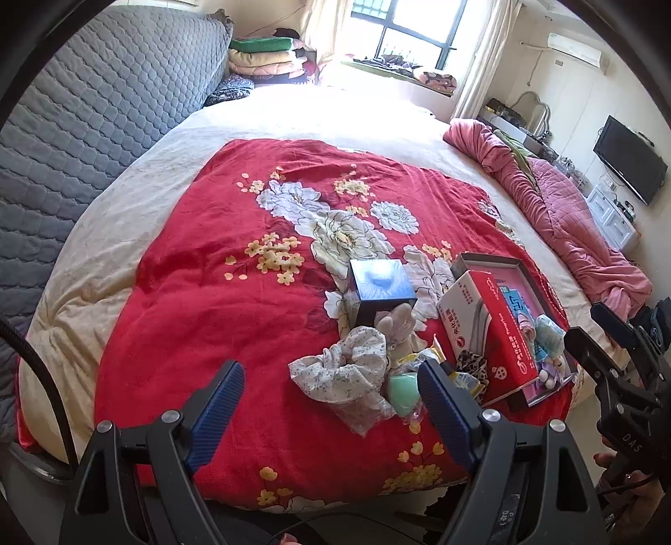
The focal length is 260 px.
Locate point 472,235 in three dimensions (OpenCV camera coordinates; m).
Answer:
(0.339, -0.140, 0.549)

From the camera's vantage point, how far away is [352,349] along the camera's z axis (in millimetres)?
271

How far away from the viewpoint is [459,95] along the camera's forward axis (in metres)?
2.100

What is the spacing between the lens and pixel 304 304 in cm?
34.7

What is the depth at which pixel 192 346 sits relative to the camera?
271 millimetres

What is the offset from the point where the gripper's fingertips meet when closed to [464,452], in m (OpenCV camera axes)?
(0.042, 0.016, -0.068)

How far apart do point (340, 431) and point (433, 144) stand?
1199mm

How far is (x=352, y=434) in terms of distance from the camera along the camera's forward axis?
0.830ft

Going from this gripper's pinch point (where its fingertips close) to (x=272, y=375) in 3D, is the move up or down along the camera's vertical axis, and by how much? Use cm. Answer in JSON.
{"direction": "down", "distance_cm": 6.0}

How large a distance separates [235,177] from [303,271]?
0.292 metres

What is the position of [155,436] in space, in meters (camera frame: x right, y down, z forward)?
(-0.057, 0.046, 0.058)

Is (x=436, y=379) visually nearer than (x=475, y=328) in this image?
Yes

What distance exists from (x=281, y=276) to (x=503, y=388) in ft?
1.107

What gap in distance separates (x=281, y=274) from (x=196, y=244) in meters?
0.145

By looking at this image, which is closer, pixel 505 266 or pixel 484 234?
pixel 505 266

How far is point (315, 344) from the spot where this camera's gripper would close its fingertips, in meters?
0.189

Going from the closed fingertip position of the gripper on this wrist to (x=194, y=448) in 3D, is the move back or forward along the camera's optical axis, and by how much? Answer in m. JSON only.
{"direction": "back", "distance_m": 0.068}

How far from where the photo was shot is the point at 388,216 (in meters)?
0.518

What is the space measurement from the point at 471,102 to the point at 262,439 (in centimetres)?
344.5

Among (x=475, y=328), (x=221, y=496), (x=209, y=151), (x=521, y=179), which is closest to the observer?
(x=221, y=496)

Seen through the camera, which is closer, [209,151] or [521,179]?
[209,151]

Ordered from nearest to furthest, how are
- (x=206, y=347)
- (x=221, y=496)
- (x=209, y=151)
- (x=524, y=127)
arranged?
1. (x=221, y=496)
2. (x=206, y=347)
3. (x=209, y=151)
4. (x=524, y=127)

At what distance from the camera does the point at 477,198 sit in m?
0.697

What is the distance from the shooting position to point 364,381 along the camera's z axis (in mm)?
238

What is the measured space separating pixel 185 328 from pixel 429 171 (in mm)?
775

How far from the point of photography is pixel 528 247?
2.052ft

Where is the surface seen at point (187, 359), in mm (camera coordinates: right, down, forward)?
(-170, 77, 261)
